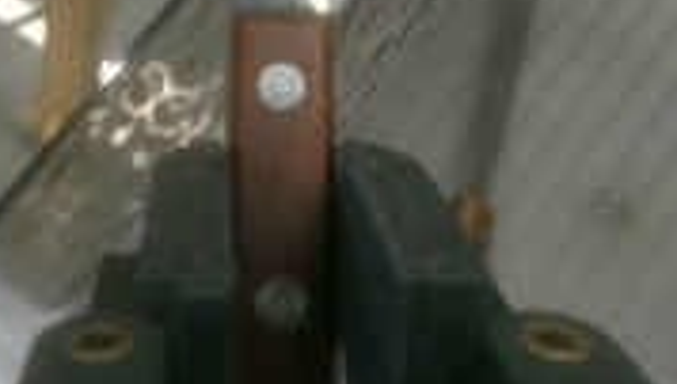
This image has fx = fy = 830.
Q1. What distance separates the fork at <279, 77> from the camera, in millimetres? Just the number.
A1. 89

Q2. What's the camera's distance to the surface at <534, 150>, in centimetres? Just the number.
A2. 26.4

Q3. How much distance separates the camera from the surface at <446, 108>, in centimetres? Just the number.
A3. 26.7

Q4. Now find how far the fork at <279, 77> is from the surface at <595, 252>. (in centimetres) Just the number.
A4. 18.4

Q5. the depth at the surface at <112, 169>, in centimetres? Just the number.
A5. 21.3

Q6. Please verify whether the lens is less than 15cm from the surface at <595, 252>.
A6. No.

